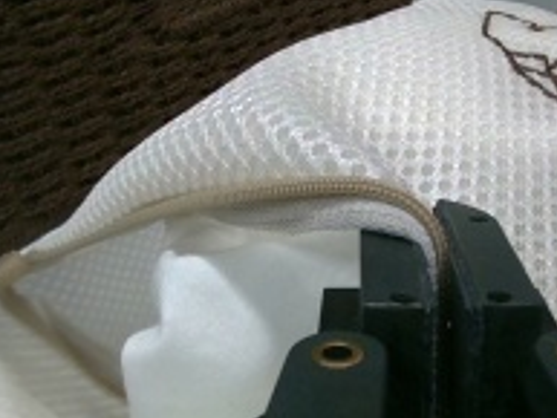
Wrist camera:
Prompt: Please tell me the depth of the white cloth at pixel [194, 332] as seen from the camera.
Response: 0.111 metres

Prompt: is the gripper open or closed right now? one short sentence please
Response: it looks nearly closed, with its jaws pinching the edge of the bag.

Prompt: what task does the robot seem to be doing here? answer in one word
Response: unzipping

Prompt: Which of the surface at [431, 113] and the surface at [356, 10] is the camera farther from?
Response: The surface at [356, 10]

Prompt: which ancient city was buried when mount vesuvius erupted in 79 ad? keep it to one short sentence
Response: pompeii was buried by the eruption, along with nearby towns like herculaneum.

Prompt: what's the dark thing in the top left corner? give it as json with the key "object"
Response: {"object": "dark brown woven surface"}

